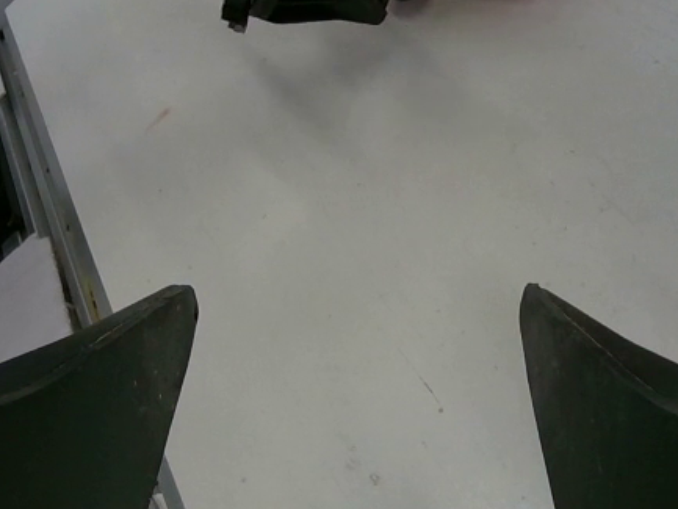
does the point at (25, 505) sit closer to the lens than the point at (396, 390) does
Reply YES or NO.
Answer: YES.
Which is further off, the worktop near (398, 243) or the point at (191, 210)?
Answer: point at (191, 210)
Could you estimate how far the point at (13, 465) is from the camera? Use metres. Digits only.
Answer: 0.08
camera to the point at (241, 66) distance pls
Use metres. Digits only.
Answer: 0.50
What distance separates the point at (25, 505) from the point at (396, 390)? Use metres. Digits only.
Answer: 0.25
